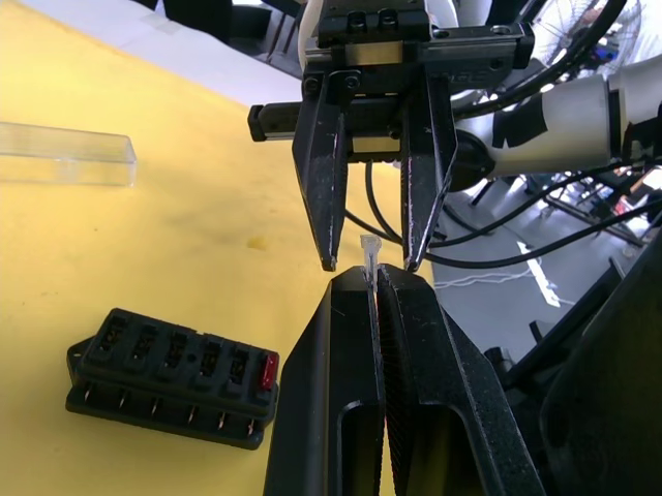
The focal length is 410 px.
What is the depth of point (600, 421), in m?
0.26
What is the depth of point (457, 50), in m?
0.14
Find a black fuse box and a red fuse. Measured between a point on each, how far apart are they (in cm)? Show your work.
Black fuse box: at (148, 372), depth ≈ 18.3 cm
Red fuse: at (270, 369), depth ≈ 20.6 cm
Offset in the image plane ≈ 5.2 cm
Depth offset = 20.6 − 18.3 = 2.3 cm
Distance = √(offset in the image plane² + depth offset²) = √(5.2² + 2.3²) = 5.7 cm
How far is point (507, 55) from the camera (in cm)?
14.6
